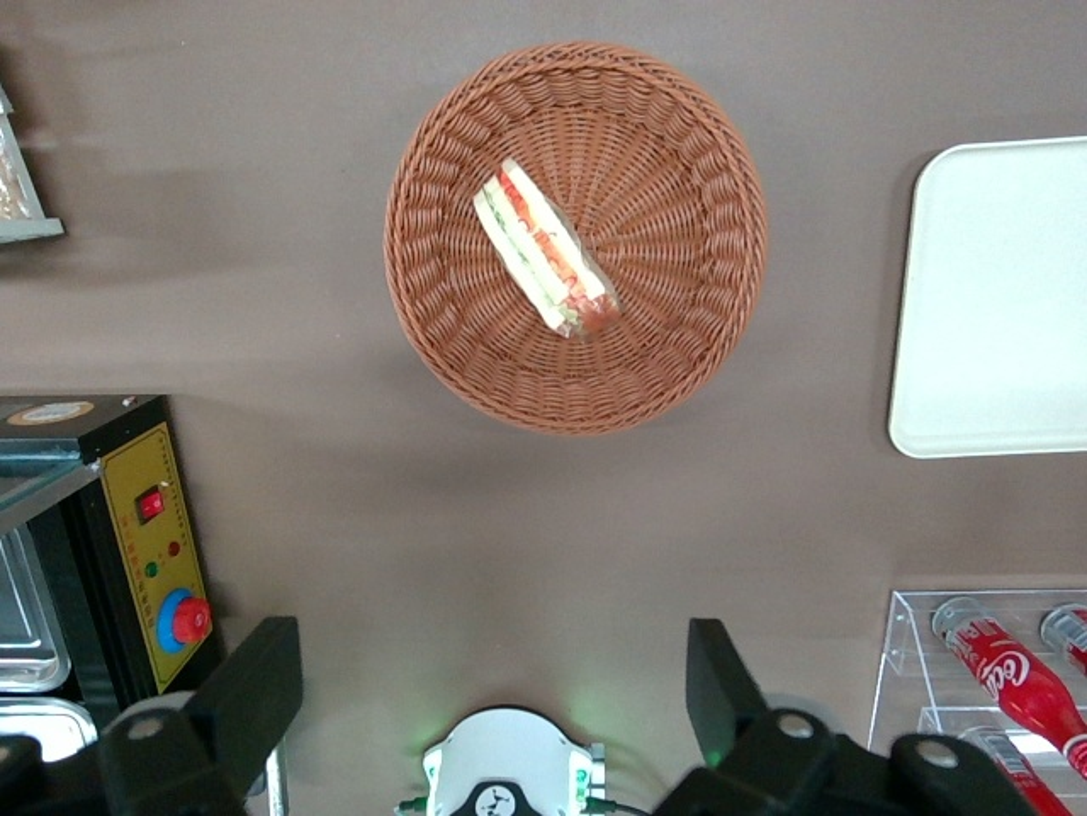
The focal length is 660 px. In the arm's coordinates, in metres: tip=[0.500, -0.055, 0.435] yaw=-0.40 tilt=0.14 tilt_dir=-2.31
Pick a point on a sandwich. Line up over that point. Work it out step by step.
Sandwich: at (544, 249)
Spot straight below the gripper: (554, 331)
Error right in the picture ≈ -0.004 m
Error up in the picture ≈ 0.073 m
Picture right, in the arm's axes = (cos(yaw), sin(yaw)) = (cos(-0.40), sin(-0.40)) = (0.921, -0.389)
Picture up, in the arm's axes = (-sin(yaw), cos(yaw)) = (0.389, 0.921)
Move = error right × picture right + error up × picture up = -0.004 × (0.921, -0.389) + 0.073 × (0.389, 0.921) = (0.025, 0.069) m
Goal = tip + move = (0.500, -0.055) + (0.025, 0.069) = (0.525, 0.014) m
Distance to move = √(0.025² + 0.069²) = 0.073 m
Lined up before the move (within 0.02 m)? 0.073 ≥ 0.02, so no
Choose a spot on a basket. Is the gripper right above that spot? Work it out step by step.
Basket: at (680, 340)
Spot straight below the gripper: (554, 331)
Error right in the picture ≈ 0.106 m
Error up in the picture ≈ -0.006 m
Picture right, in the arm's axes = (cos(yaw), sin(yaw)) = (cos(-0.40), sin(-0.40)) = (0.921, -0.389)
Picture up, in the arm's axes = (-sin(yaw), cos(yaw)) = (0.389, 0.921)
Move = error right × picture right + error up × picture up = 0.106 × (0.921, -0.389) + (-0.006) × (0.389, 0.921) = (0.095, -0.047) m
Goal = tip + move = (0.500, -0.055) + (0.095, -0.047) = (0.595, -0.102) m
Distance to move = √(0.095² + (-0.047)²) = 0.106 m
Lined up (within 0.02 m)? 0.106 ≥ 0.02, so no
